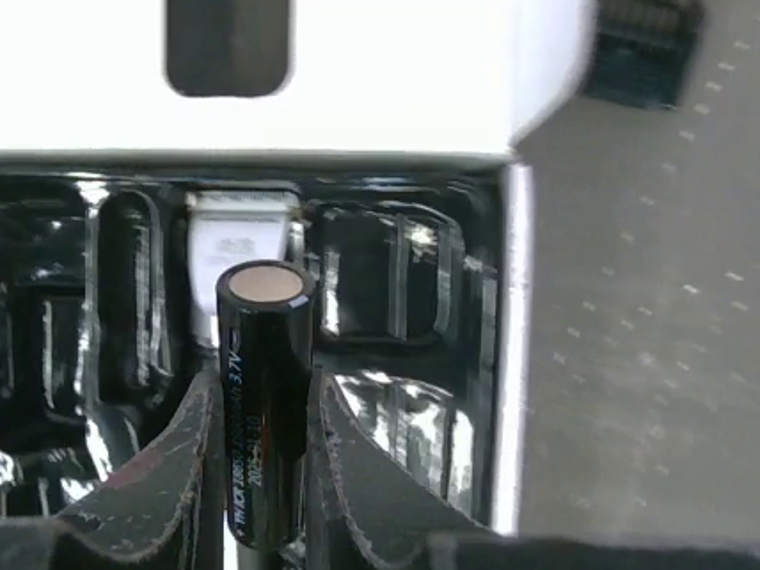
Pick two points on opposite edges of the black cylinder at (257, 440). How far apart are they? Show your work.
Actual size ~ 6.2 cm
Opposite edges: (252, 546), (267, 259)
Apparent size = sqrt((267 - 252)**2 + (546 - 259)**2) = 287 px
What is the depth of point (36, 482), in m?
0.277
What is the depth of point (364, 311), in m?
0.250
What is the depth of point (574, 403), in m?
0.279
